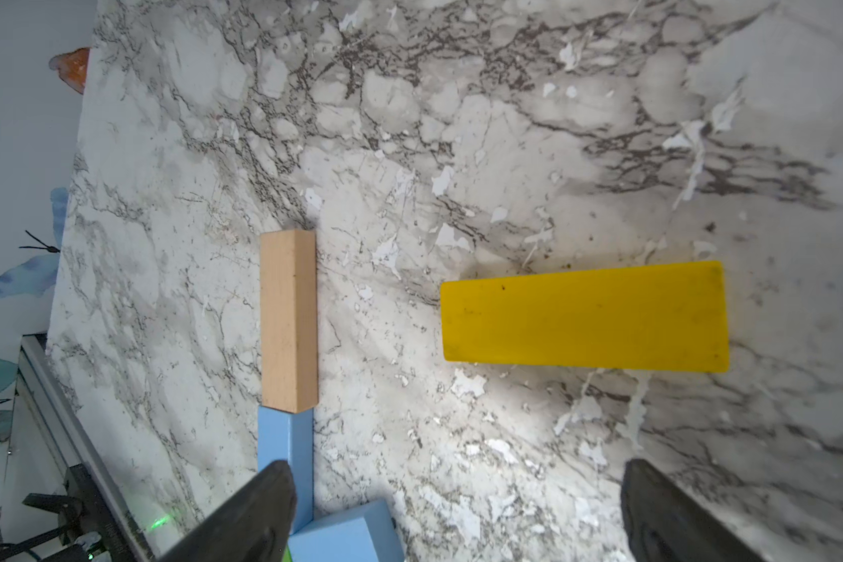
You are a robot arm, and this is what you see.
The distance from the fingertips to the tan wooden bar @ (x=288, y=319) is 12 cm.
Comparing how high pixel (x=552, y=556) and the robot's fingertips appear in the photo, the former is lower.
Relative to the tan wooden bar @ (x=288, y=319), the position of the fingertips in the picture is lower.
